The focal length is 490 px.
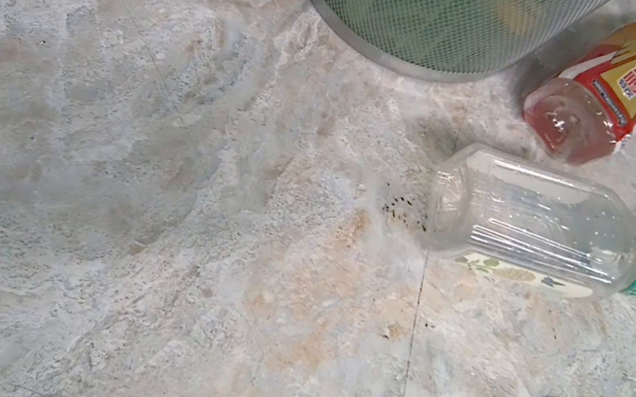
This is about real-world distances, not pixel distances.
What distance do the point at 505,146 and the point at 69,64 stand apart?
0.29 m

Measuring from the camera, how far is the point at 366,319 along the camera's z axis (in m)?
0.30

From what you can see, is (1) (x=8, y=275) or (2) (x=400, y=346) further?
(2) (x=400, y=346)

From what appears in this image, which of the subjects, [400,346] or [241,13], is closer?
[400,346]

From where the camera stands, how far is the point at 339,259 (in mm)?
300

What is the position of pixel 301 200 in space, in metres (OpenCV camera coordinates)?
(-0.011, 0.000, 0.302)

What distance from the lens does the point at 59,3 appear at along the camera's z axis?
0.29m

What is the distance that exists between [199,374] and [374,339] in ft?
0.33

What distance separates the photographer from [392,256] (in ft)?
1.01

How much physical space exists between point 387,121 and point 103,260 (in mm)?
192

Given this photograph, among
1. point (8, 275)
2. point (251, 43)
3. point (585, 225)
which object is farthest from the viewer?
point (251, 43)

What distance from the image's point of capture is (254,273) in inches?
11.25

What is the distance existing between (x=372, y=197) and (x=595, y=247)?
125 mm

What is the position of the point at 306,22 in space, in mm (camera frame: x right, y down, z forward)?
(-9, -116, 330)

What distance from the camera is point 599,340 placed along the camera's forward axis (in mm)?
330

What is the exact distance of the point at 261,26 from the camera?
0.32 meters

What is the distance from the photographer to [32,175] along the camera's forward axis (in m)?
0.27

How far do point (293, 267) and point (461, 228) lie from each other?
100 millimetres

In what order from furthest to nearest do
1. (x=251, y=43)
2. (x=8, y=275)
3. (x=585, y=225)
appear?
(x=251, y=43) > (x=585, y=225) > (x=8, y=275)

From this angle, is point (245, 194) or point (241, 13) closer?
point (245, 194)

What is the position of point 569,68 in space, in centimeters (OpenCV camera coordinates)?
(16.1, -8.0, 31.4)

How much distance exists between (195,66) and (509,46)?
197mm

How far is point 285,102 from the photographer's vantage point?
1.027 ft
